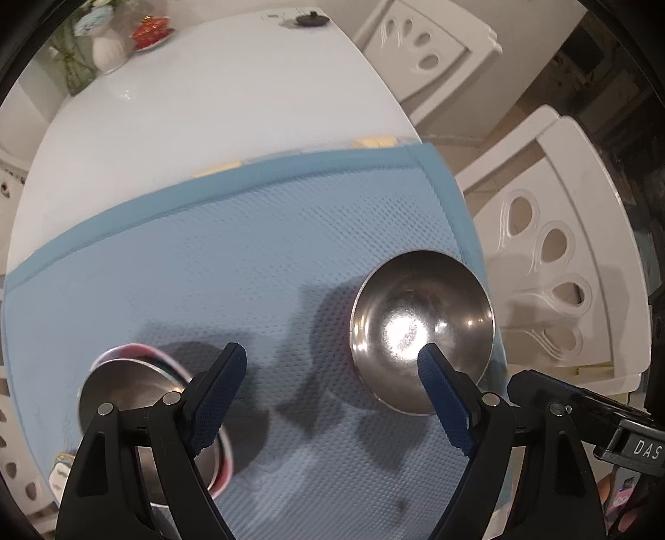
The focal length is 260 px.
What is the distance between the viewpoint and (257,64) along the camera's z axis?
0.999 ft

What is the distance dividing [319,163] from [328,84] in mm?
171

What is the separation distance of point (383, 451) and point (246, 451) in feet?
0.40

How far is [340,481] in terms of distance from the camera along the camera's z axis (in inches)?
6.80

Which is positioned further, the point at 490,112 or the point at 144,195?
the point at 490,112

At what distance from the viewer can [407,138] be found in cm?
28.8

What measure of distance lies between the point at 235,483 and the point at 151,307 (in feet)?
0.59

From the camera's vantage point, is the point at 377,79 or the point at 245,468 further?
the point at 377,79

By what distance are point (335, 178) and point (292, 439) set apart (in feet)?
0.81

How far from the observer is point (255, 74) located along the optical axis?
295 mm

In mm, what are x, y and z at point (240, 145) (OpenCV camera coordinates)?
(-103, -141, 251)

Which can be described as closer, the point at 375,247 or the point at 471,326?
the point at 471,326

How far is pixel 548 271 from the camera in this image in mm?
233

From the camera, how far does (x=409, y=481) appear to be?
0.18 metres

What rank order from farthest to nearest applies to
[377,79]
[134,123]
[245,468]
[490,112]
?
1. [490,112]
2. [377,79]
3. [134,123]
4. [245,468]

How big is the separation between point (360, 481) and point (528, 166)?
418 mm

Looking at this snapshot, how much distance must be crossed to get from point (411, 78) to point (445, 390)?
52.3 centimetres

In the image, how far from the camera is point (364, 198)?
243 millimetres

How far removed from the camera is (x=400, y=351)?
190 mm

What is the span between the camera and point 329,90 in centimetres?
29.7

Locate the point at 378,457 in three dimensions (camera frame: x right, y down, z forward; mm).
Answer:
(42, 169, 183)

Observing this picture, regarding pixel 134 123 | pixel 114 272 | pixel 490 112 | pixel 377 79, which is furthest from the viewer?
pixel 490 112

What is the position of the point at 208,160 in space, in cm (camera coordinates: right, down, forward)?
(-13.7, -12.3, 24.2)
